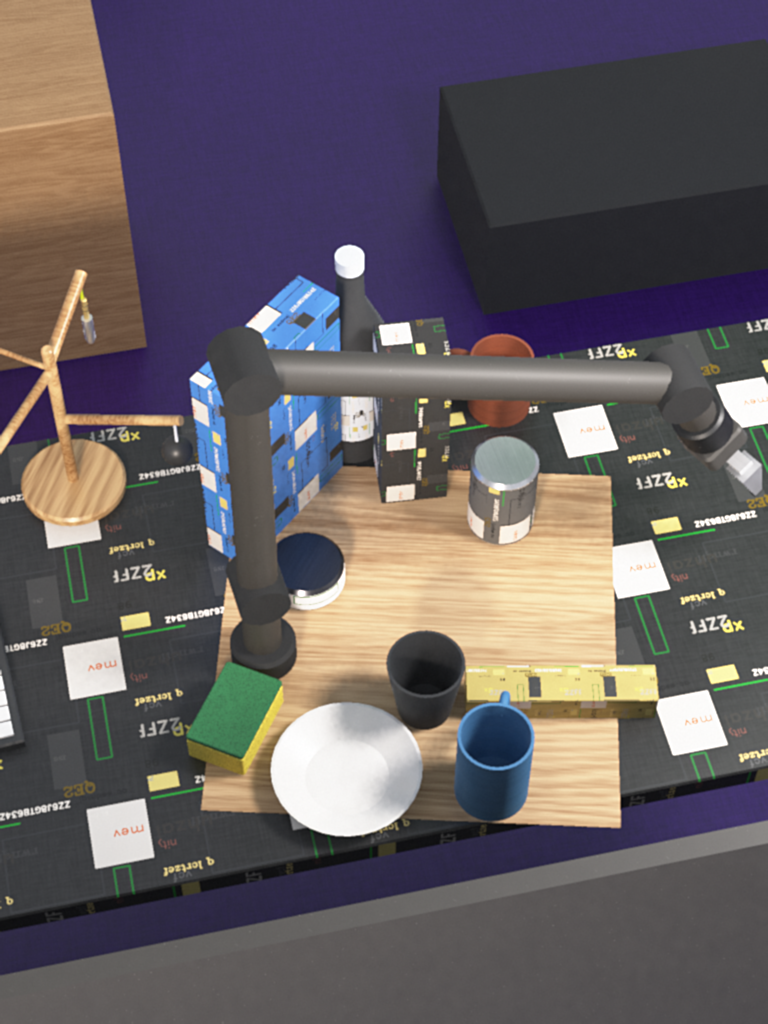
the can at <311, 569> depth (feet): 7
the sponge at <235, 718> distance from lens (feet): 7
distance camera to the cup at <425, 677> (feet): 7
